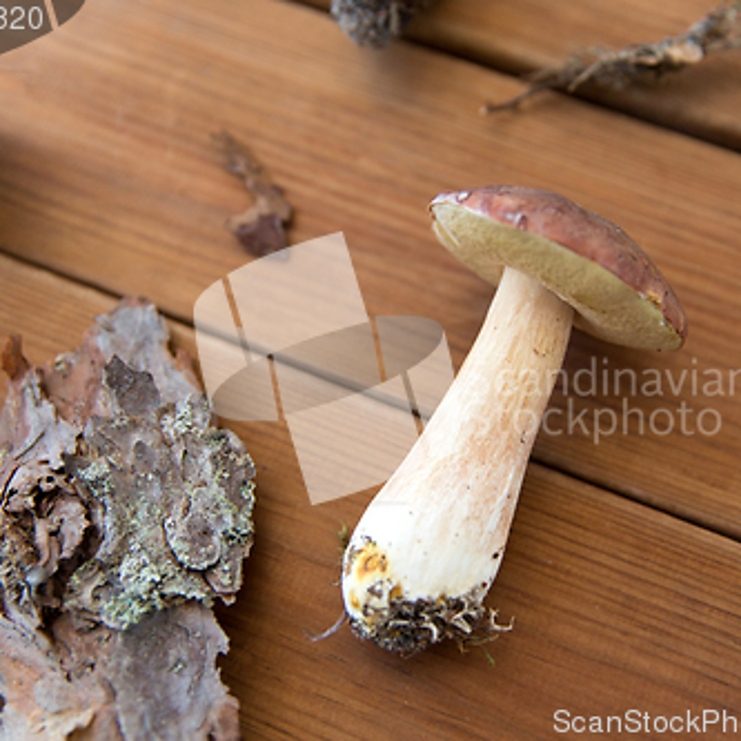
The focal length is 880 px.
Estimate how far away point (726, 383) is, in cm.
28.3
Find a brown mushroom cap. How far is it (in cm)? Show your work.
Location: (564, 259)
Edge pixels: (441, 194), (684, 325)
Size in the image = sqrt((684 - 441)**2 + (325 - 194)**2) = 276 px
Actual size ~ 6.9 cm
Distance from the camera = focal length * actual size / size in the image = 880 * 6.9 / 276 = 22.0 cm
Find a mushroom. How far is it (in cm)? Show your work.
Location: (492, 410)
Edge pixels: (386, 646), (586, 210)
Size in the image = sqrt((586 - 386)**2 + (646 - 210)**2) = 480 px
Actual size ~ 12.6 cm
Distance from the camera = focal length * actual size / size in the image = 880 * 12.6 / 480 = 23.1 cm
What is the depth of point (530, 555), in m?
0.263
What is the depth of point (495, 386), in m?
0.240
